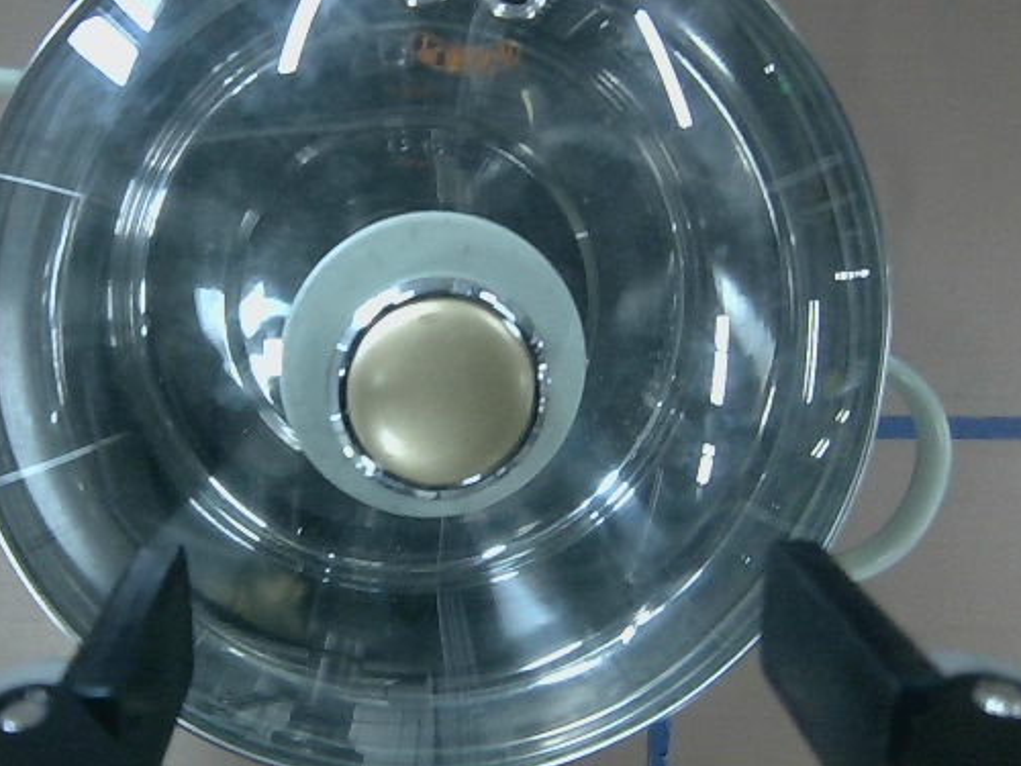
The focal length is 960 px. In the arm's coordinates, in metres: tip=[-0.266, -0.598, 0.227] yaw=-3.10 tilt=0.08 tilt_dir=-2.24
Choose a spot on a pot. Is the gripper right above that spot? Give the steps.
Pot: pixel (421, 262)
Spot straight below the gripper: (455, 502)
Error right in the picture ≈ -0.006 m
Error up in the picture ≈ 0.049 m
Picture right, in the arm's axes = (cos(yaw), sin(yaw)) = (cos(-3.10), sin(-3.10)) = (-0.999, -0.042)
Picture up, in the arm's axes = (-sin(yaw), cos(yaw)) = (0.042, -0.999)
Move = error right × picture right + error up × picture up = -0.006 × (-0.999, -0.042) + 0.049 × (0.042, -0.999) = (0.008, -0.049) m
New position = tip + move = (-0.266, -0.598) + (0.008, -0.049) = (-0.258, -0.647) m
Distance to move = √(0.008² + (-0.049)²) = 0.050 m
Lined up (within 0.02 m)? 0.050 ≥ 0.02, so no
